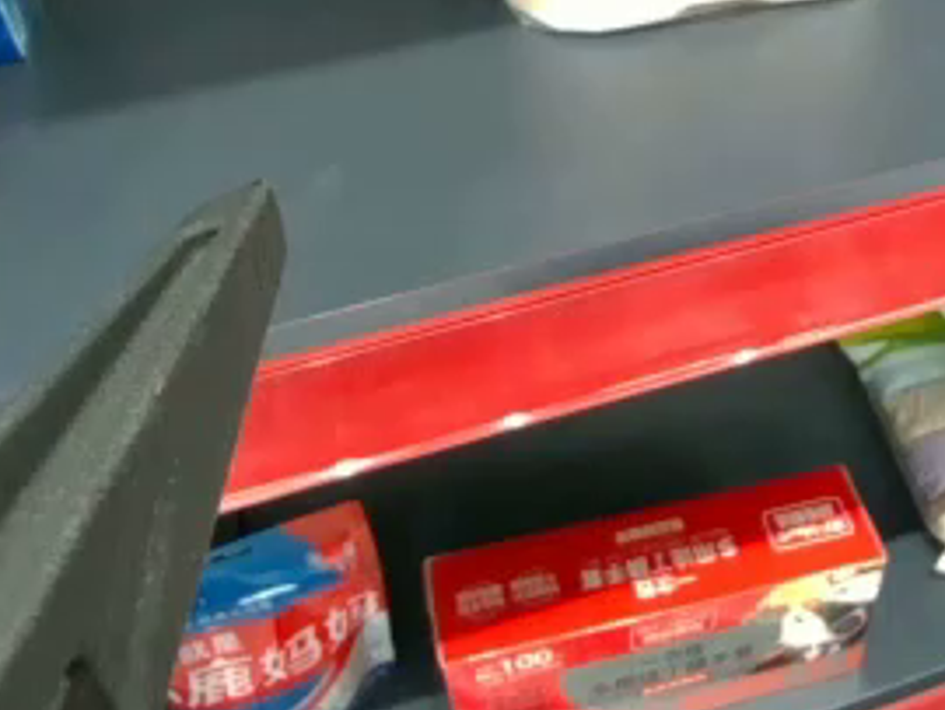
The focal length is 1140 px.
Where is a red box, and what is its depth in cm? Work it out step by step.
Pixel: (638, 617)
Edge pixels: (444, 665), (881, 567)
Size in the image = sqrt((881 - 444)^2 + (665 - 567)^2) = 448 px
Physical size ≈ 22.9 cm
Depth = focal length * physical size / size in the image = 1140 * 22.9 / 448 = 58.3 cm
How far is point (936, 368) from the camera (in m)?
0.792
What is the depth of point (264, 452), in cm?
32.0
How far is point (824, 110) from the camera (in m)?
0.392
